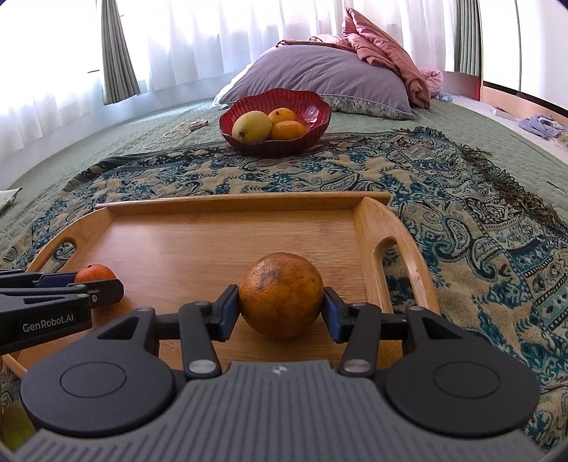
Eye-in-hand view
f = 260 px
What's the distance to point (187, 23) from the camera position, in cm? 117.9 cm.
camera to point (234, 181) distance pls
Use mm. 368 mm.
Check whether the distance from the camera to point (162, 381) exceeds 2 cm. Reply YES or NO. YES.
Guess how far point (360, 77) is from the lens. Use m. 0.710 m.
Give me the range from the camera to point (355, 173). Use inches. 13.6 in.
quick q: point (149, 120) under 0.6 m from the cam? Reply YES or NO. NO.
